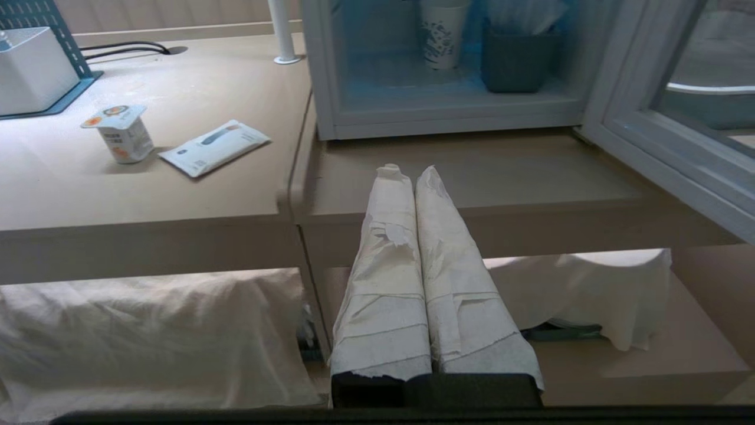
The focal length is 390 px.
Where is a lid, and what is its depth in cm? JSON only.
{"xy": [116, 117], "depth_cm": 49.3}
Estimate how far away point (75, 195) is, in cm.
47.2
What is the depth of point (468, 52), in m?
0.571
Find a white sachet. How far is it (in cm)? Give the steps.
Pixel: (234, 139)
Edge pixels: (176, 166), (255, 130)
Size in pixels = √((255 − 176)² + (166 − 130)²) = 87 px
Actual size ≈ 11.8 cm
Depth = focal length × actual size ÷ size in pixels = 390 × 11.8 ÷ 87 = 52.9 cm
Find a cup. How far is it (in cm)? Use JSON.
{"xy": [444, 36], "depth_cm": 54.0}
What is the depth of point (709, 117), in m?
0.514
